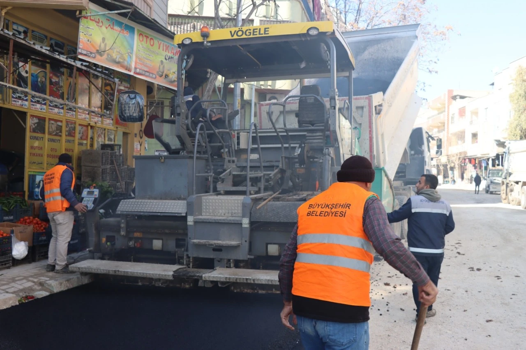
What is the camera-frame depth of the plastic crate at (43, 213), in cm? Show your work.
Opposite edges: (41, 203), (45, 221)
True span across the view ≈ 30.3 cm
Span in pixels = sqrt((45 - 41)^2 + (221 - 203)^2) = 18 px
Focal length ≈ 460 px
Distance from the camera = focal length * true span / span in pixels = 460 * 30.3 / 18 = 774.3 cm
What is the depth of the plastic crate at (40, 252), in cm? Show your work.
Opposite edges: (38, 244), (38, 261)
True span across the view ≈ 25.9 cm
Span in pixels = 261 - 244 = 17 px
Distance from the camera = focal length * true span / span in pixels = 460 * 25.9 / 17 = 700.8 cm
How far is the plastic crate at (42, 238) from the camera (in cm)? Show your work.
Opposite edges: (32, 237), (51, 237)
True span across the view ≈ 27.9 cm
Span in pixels = 51 - 32 = 19 px
Distance from the camera = focal length * true span / span in pixels = 460 * 27.9 / 19 = 675.5 cm
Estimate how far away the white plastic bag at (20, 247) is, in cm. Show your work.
Opposite edges: (13, 234), (14, 258)
True span across the view ≈ 34.0 cm
Span in pixels = sqrt((14 - 13)^2 + (258 - 234)^2) = 24 px
Distance from the camera = focal length * true span / span in pixels = 460 * 34.0 / 24 = 651.7 cm
